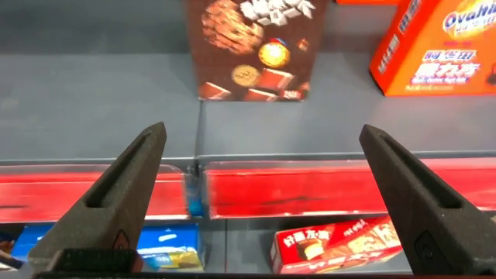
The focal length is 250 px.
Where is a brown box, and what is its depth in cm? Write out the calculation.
Position in the image: (256, 36)
Opposite edges: (191, 50), (317, 50)
Size in pixels = 317 - 191 = 126 px
Real size ≈ 9.3 cm
Depth = focal length × real size / size in pixels = 250 × 9.3 / 126 = 18.5 cm
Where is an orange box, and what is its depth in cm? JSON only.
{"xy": [435, 57], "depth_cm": 20.3}
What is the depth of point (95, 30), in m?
0.29
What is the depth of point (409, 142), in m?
0.20
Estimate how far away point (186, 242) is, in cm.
42.8
